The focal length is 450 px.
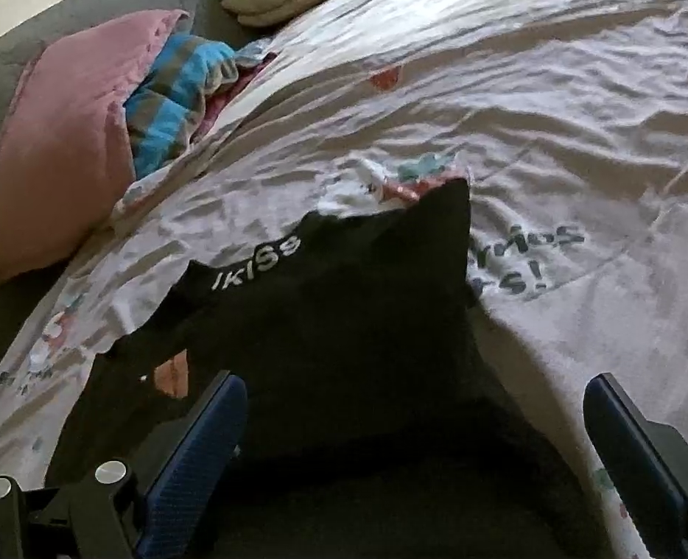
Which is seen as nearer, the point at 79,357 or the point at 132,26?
the point at 79,357

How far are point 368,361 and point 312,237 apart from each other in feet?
0.50

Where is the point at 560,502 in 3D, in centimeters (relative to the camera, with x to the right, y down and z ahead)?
(7.8, 8.7, 14.2)

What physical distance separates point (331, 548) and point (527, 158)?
278 millimetres

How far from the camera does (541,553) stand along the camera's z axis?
0.13 metres

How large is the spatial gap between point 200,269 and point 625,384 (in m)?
0.36

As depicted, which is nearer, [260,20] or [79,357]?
[79,357]

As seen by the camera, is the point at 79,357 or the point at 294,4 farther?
the point at 294,4

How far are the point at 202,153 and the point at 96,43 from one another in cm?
50.3

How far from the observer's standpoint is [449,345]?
8.67 inches

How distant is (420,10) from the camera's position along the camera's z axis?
0.77 meters

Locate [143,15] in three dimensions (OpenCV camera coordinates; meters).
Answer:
(-0.506, -0.607, 0.867)

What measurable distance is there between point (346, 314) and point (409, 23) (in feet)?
2.18

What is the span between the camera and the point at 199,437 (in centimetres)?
9.4

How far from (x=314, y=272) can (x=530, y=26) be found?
1.200ft

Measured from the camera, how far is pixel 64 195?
684 millimetres

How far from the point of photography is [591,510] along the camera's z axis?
0.13 meters

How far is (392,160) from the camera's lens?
397 millimetres

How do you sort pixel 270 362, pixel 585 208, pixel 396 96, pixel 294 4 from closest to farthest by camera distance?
pixel 585 208 < pixel 270 362 < pixel 396 96 < pixel 294 4

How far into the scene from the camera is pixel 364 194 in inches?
15.30

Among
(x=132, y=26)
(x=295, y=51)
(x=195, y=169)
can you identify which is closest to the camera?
(x=195, y=169)

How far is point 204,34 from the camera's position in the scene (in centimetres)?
144.1

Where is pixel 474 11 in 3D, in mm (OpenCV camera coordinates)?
(195, -428, 606)
